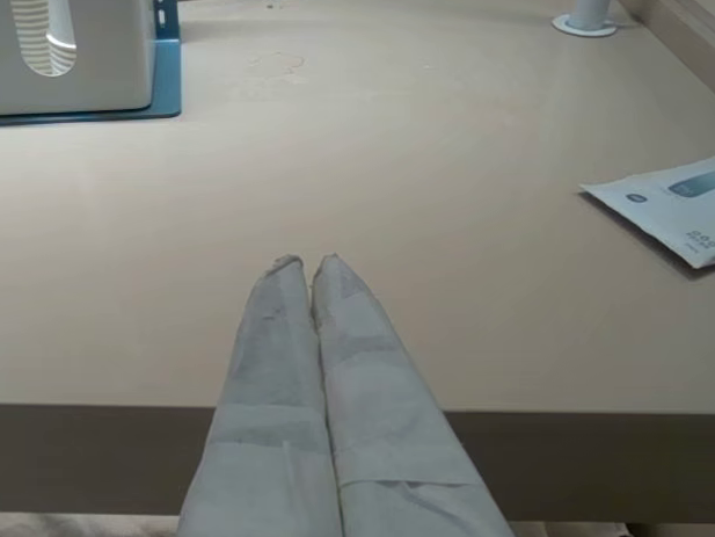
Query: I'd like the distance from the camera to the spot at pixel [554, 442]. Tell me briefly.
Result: 37.2 cm from the camera.
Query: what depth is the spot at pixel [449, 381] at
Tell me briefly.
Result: Roughly 36.9 cm.
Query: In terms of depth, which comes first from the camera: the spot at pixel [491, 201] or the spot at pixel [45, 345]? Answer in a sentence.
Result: It's the spot at pixel [45, 345].
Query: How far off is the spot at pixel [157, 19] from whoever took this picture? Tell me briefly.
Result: 66.3 cm from the camera.
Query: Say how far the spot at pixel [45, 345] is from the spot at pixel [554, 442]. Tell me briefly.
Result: Best guess: 25.4 cm.
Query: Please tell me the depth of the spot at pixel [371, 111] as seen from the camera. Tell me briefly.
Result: About 59.8 cm.
